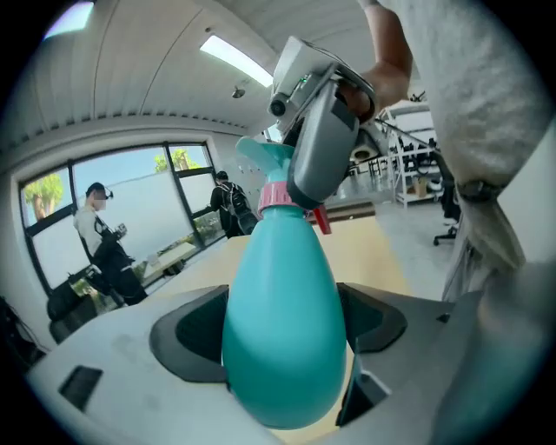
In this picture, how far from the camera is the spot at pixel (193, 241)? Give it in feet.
about 7.3 feet
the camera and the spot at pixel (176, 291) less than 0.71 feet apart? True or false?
false
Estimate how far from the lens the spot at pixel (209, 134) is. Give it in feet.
about 7.7 feet
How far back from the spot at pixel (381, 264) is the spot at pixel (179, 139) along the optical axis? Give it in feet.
about 5.3 feet
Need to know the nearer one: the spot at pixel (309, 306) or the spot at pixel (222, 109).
the spot at pixel (309, 306)
